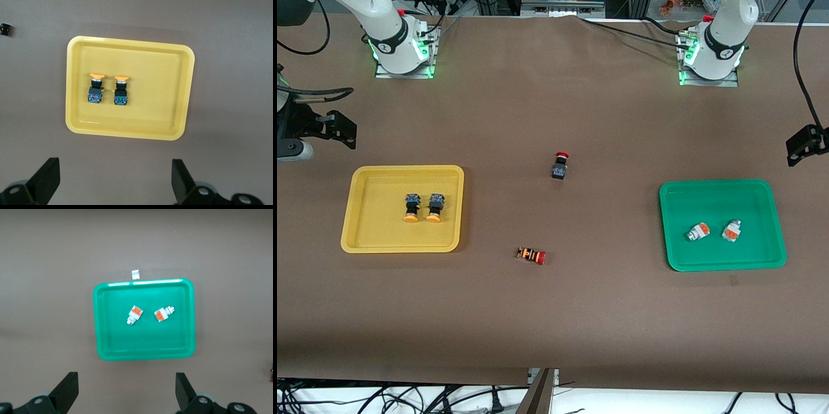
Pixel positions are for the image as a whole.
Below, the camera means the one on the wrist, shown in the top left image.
Relative to the end effector, the yellow tray near (130, 43) falls on the right.
The z-distance from the camera to the yellow tray near (130, 43) is 0.50 meters.
